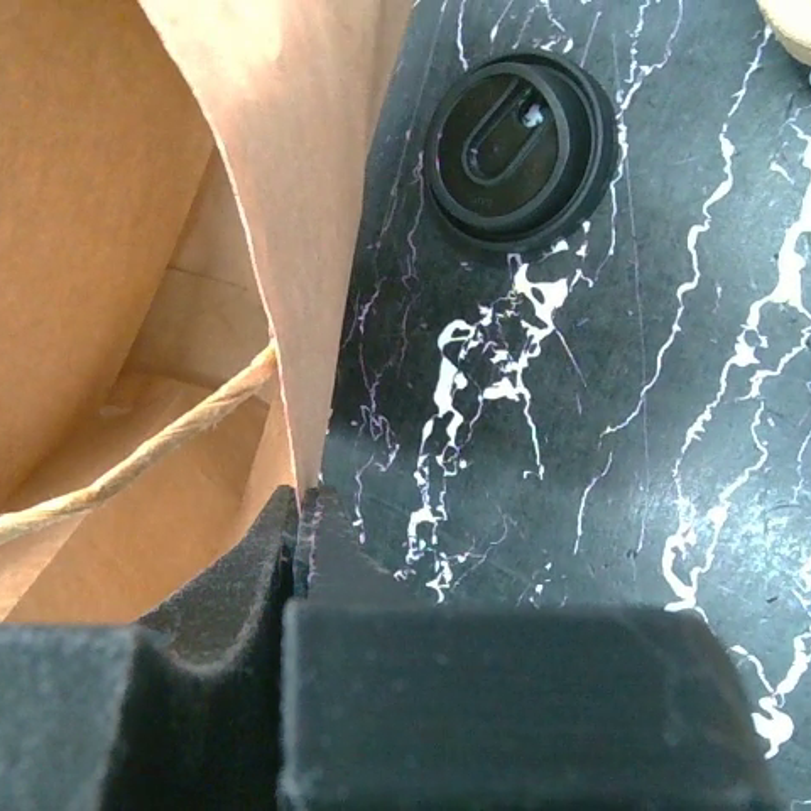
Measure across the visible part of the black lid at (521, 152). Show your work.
Real span ≈ 8.4 cm
Endpoints: (426, 152), (615, 152)
Apparent span = 615 - 426 = 189 px
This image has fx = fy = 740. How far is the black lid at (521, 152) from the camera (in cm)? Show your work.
Distance from the camera = focal length · real span / apparent span = 740 · 8.4 / 189 = 32.9 cm
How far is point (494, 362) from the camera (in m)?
0.370
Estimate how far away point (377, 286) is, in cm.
40.7
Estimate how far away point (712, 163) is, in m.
0.301
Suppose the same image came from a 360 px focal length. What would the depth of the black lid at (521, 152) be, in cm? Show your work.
Distance from the camera = focal length · real span / apparent span = 360 · 8.4 / 189 = 16.0 cm
